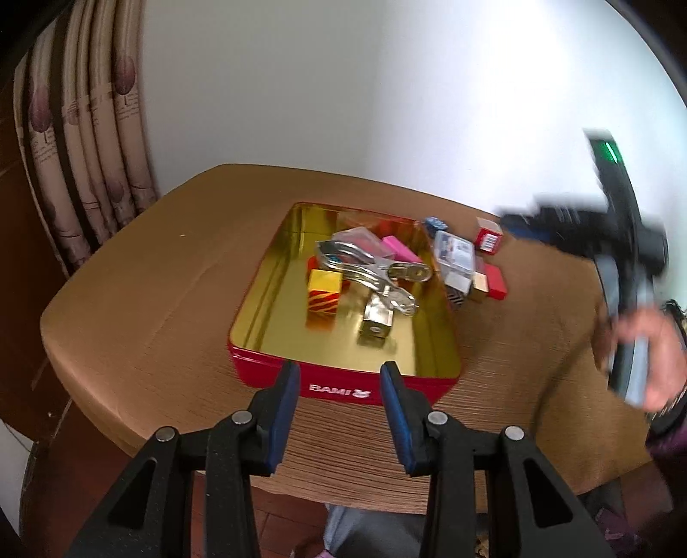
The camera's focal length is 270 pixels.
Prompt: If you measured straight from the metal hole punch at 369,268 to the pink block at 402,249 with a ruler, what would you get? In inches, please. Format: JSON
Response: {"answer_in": 2.5}

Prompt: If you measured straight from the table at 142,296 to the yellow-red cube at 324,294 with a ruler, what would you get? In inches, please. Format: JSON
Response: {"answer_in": 9.3}

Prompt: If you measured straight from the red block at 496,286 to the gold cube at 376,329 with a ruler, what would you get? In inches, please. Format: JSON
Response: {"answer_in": 7.6}

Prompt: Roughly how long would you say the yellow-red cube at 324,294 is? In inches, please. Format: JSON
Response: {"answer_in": 1.9}

